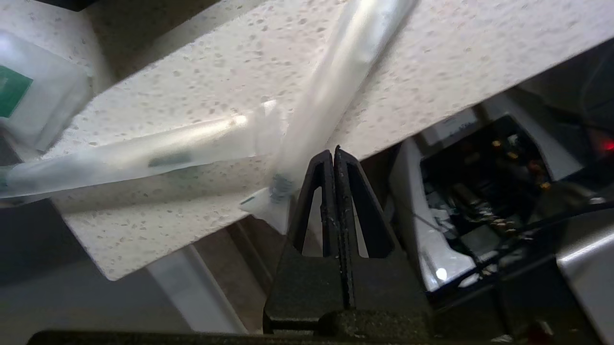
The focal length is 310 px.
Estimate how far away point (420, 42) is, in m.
0.20
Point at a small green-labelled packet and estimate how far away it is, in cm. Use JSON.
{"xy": [29, 96], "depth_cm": 19.2}
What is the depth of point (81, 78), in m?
0.20
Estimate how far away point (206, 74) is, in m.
0.21
